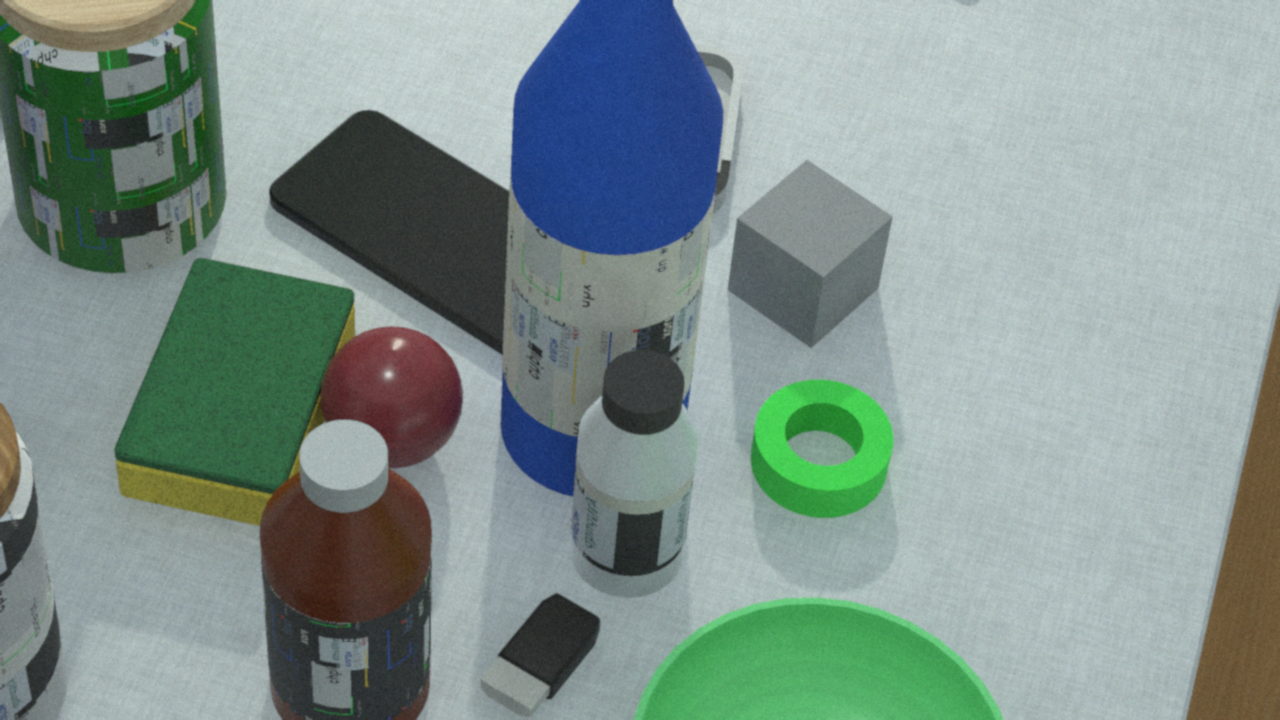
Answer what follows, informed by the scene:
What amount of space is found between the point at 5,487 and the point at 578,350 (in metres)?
0.231

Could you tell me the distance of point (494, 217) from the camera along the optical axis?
4.045 ft

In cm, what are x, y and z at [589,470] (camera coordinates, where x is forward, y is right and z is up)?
(107.4, -1.9, -4.1)

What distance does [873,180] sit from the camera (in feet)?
4.173

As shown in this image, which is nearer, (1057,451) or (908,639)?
(908,639)

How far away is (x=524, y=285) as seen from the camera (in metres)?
1.074

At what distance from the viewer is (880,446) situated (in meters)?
1.155

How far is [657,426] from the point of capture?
1.052m

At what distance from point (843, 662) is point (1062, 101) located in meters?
0.340

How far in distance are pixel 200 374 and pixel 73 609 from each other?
0.351 feet

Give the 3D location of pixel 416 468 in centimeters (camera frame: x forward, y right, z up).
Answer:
(115.7, -9.0, -4.4)

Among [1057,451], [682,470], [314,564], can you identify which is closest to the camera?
[314,564]

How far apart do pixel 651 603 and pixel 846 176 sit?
248 millimetres

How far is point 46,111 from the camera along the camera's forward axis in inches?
44.57

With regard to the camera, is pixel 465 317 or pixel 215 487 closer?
pixel 215 487

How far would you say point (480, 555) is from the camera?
1.132 metres

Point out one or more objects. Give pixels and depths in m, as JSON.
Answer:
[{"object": "sponge", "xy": [232, 390], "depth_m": 1.137}, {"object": "phone", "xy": [406, 218], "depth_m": 1.229}]

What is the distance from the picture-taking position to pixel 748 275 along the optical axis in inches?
47.60
